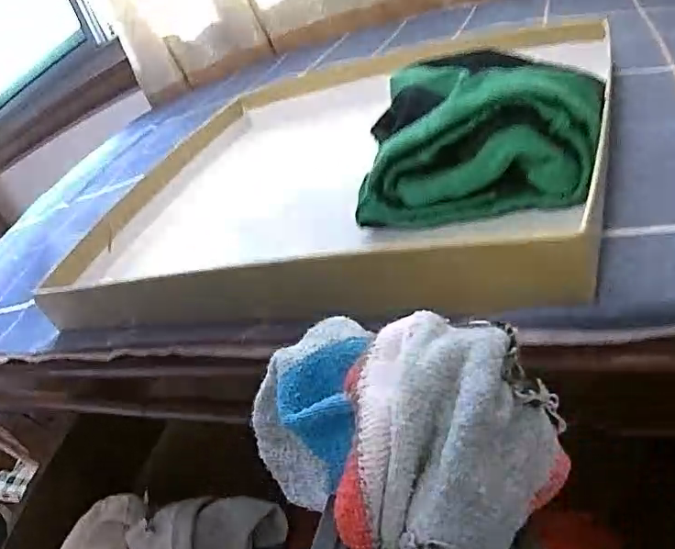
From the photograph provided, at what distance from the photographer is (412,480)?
0.089 m

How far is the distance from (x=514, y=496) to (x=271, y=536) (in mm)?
209

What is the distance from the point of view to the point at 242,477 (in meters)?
0.369

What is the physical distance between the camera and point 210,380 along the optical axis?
234 mm

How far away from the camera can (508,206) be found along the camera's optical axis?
21.2 cm

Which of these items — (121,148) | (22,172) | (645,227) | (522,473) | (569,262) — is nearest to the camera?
(522,473)

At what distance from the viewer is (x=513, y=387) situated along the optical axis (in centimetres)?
9.8

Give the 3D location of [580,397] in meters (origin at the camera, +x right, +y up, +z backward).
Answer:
(0.078, -0.038, -0.165)

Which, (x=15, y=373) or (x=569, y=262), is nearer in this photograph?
(x=569, y=262)

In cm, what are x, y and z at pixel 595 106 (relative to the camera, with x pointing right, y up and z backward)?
(9.7, 6.9, -19.7)

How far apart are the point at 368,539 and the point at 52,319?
0.293 m

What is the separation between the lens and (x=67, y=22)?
1016mm

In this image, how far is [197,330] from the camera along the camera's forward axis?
0.244m

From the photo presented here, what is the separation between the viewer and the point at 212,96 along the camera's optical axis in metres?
0.722

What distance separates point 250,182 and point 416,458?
30.3 centimetres

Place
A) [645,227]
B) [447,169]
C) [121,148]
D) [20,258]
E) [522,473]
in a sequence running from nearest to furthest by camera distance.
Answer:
1. [522,473]
2. [645,227]
3. [447,169]
4. [20,258]
5. [121,148]

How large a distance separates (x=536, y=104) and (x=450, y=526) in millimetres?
158

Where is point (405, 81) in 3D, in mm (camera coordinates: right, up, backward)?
(31, 96, -265)

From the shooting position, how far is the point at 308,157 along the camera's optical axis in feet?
1.182

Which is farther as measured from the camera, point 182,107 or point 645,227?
point 182,107

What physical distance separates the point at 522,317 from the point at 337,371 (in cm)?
7.3

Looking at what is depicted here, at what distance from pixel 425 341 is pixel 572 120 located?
0.130 m

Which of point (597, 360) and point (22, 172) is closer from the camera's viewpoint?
point (597, 360)
